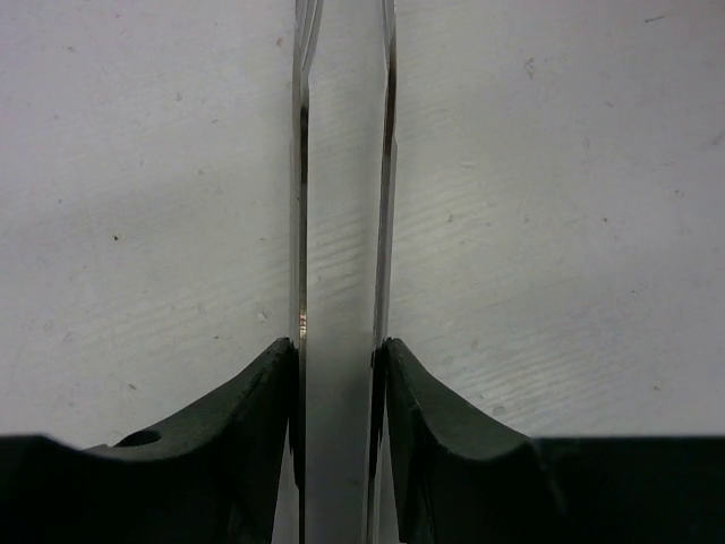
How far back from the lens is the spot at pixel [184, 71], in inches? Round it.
7 inches
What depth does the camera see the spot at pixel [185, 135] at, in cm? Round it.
16 centimetres
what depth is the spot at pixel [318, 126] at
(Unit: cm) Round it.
17 centimetres
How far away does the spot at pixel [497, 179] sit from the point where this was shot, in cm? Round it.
17 centimetres
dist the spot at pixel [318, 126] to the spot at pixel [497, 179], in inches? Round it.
3 inches
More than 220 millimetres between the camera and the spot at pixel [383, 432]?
no
